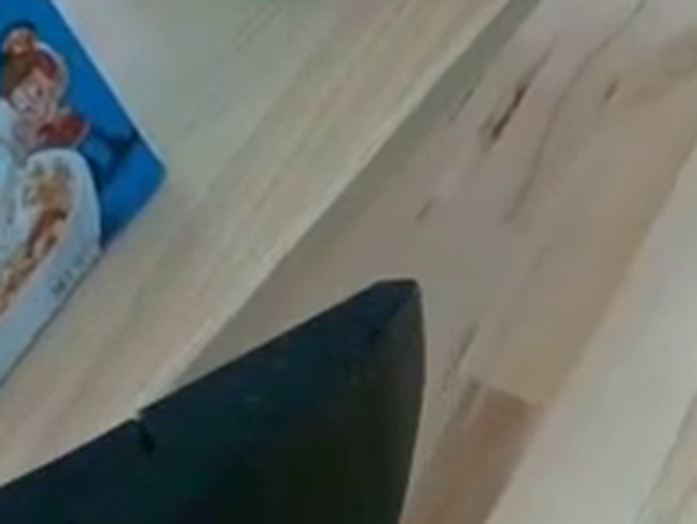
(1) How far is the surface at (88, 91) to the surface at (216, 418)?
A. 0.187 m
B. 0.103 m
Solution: A. 0.187 m
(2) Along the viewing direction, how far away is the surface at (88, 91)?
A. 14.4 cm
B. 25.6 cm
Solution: B. 25.6 cm
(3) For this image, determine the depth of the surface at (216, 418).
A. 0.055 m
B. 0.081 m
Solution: B. 0.081 m
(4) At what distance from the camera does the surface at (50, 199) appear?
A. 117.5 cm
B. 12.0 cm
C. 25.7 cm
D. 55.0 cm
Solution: C. 25.7 cm
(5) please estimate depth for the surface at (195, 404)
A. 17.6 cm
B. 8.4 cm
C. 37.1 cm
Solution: B. 8.4 cm
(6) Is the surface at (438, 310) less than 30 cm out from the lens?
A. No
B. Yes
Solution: A. No
